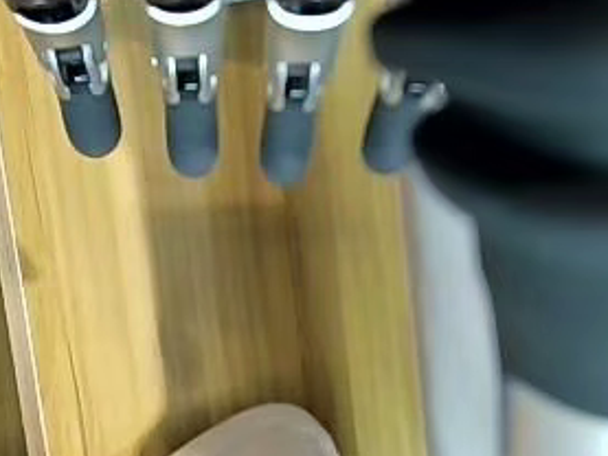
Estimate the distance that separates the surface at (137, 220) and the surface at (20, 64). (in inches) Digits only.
3.4

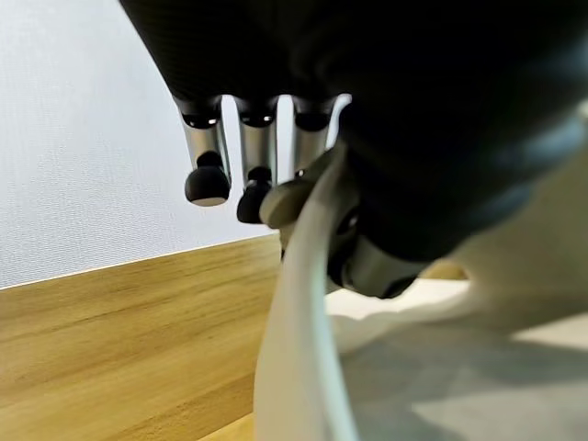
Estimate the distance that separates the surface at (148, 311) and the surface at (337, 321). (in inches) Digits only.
2.6

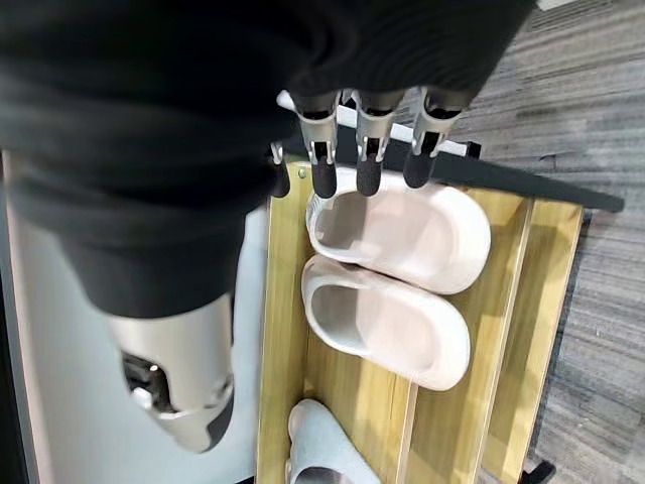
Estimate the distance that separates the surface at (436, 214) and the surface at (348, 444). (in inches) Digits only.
12.1

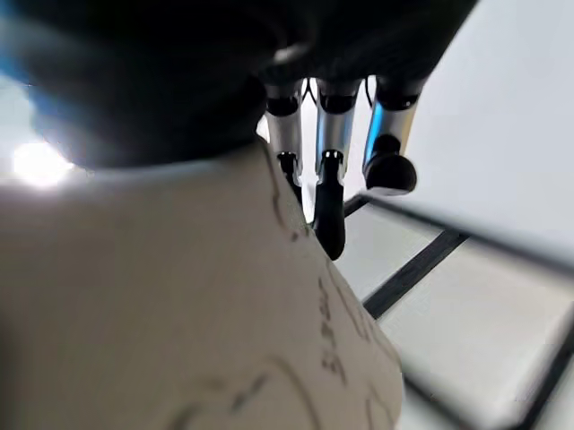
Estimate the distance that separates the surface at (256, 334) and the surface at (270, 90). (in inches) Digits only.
4.0

